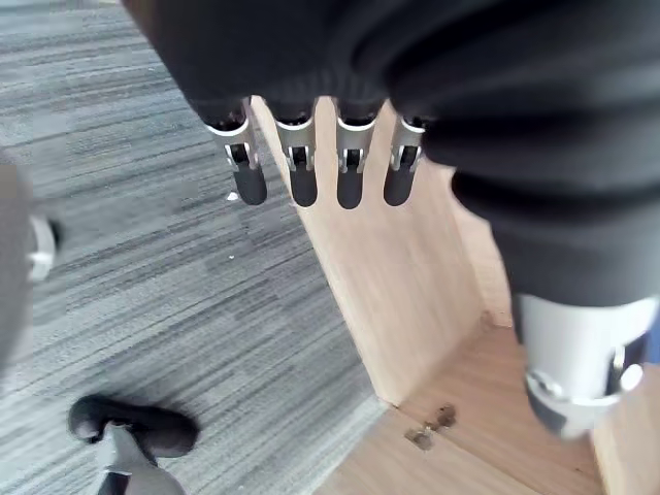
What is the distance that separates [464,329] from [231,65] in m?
0.802

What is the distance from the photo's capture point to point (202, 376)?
0.553 metres

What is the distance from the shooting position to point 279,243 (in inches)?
24.77

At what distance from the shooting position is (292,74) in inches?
2.45

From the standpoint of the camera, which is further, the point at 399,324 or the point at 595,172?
the point at 399,324

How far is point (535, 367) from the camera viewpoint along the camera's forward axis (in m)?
0.061

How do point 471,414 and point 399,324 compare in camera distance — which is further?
point 399,324

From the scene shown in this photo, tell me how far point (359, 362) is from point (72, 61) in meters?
0.748

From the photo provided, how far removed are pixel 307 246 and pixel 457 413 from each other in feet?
1.410

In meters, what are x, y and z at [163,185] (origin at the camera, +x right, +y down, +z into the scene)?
(-0.299, -0.121, 0.535)

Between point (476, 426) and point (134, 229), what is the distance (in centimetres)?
66.4

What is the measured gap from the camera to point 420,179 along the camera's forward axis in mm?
708

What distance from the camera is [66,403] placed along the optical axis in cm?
46.4

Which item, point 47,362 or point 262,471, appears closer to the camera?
point 47,362

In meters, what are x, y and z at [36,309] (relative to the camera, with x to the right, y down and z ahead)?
(-0.438, 0.078, 0.452)

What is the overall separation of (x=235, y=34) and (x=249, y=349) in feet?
1.966

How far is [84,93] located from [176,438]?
57.0cm

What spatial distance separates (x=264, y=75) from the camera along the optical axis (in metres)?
0.064

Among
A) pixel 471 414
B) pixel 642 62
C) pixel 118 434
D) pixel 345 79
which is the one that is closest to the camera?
pixel 642 62

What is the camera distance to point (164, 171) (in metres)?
0.537

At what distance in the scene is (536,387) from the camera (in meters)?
0.063

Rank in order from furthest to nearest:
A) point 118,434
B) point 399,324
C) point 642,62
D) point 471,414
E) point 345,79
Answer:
point 399,324
point 471,414
point 118,434
point 345,79
point 642,62

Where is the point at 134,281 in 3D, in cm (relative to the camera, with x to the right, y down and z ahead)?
(-33.2, 4.0, 51.0)
